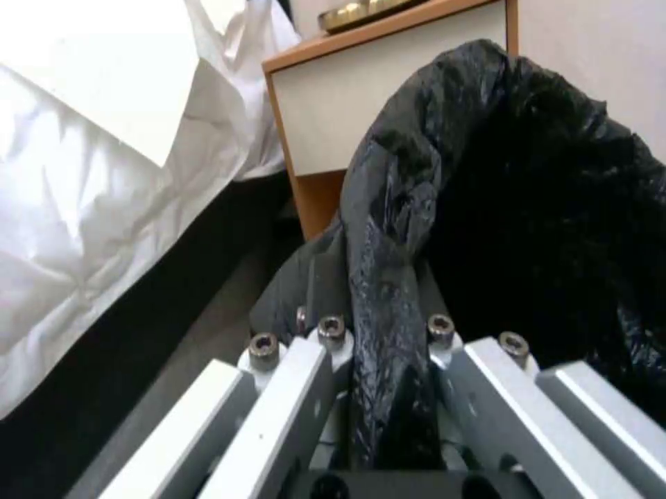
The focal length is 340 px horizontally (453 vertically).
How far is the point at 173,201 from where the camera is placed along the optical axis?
0.440 metres

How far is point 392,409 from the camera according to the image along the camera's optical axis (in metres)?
0.087

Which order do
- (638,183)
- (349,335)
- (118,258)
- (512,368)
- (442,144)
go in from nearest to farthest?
(512,368) → (349,335) → (442,144) → (638,183) → (118,258)

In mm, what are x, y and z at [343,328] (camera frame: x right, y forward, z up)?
(3, 99, -18)

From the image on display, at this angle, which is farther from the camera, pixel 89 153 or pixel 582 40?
pixel 582 40

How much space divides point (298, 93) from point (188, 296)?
311mm

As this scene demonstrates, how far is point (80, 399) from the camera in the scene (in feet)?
1.241

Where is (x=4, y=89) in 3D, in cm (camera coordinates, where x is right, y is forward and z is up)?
(-29.6, 29.9, 10.7)

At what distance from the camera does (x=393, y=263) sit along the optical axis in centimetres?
11.0

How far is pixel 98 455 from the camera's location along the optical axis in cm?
40.2

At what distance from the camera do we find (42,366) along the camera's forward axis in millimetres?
320

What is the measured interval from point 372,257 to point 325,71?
0.484 metres

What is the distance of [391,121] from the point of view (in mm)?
136

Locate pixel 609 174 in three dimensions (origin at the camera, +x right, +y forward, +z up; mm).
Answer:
(143, 173, 29)

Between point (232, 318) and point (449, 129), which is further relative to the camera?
point (232, 318)

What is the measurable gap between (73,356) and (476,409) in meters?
0.435

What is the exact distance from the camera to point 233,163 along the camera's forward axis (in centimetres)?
50.8

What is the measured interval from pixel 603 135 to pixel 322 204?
0.569 m

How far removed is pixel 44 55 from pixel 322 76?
1.161ft

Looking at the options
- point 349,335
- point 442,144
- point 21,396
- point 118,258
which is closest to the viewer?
point 349,335

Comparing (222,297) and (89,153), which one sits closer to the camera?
(89,153)

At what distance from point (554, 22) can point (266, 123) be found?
588mm

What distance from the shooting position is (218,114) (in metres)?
0.461
